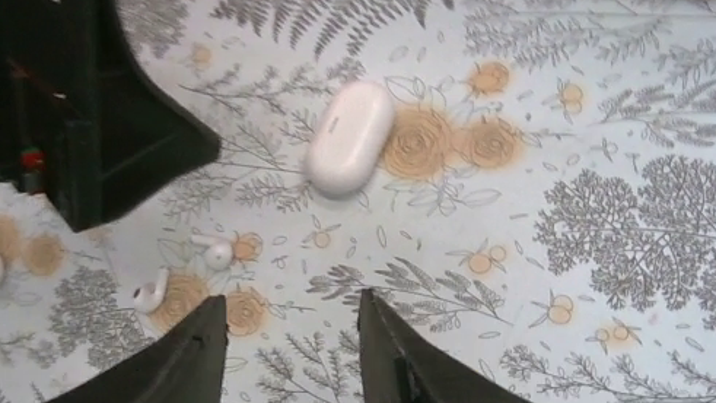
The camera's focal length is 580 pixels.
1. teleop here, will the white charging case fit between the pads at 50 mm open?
Yes.
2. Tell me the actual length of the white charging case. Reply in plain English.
Roughly 69 mm.
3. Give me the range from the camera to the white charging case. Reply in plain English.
The depth is 318 mm.
